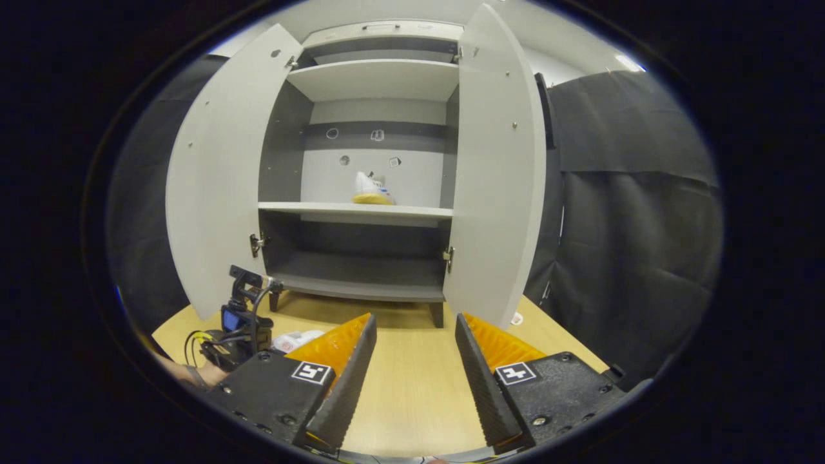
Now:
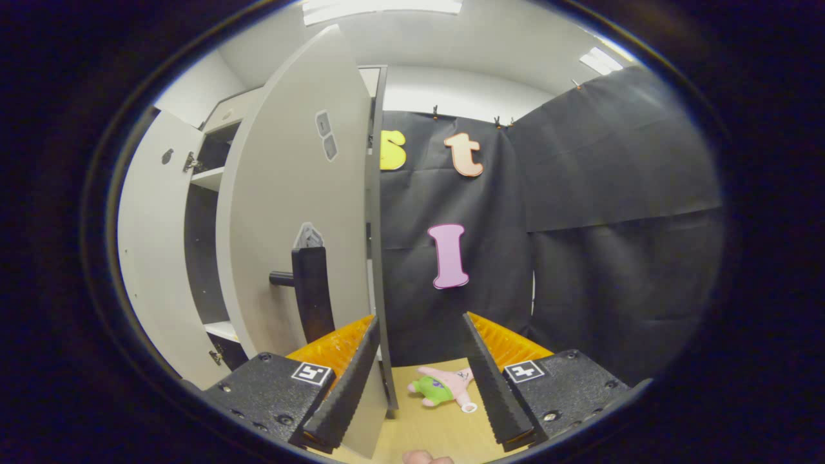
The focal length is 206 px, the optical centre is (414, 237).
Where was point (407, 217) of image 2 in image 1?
hidden
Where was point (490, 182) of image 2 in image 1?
hidden
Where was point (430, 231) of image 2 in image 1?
hidden
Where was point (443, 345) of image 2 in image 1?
hidden
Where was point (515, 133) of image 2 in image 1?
[554, 93]
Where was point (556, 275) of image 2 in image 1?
[583, 212]
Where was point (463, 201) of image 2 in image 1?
hidden
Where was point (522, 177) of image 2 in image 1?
[559, 128]
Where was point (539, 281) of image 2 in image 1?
[567, 216]
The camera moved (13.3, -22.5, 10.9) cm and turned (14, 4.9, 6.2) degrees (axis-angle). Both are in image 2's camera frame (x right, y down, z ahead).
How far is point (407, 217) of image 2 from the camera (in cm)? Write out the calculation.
Match in image 1: hidden, so can't triangulate
Estimated depth ≈ 86.3 cm
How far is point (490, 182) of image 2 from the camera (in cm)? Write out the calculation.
Match in image 1: hidden, so can't triangulate
Estimated depth ≈ 92.4 cm
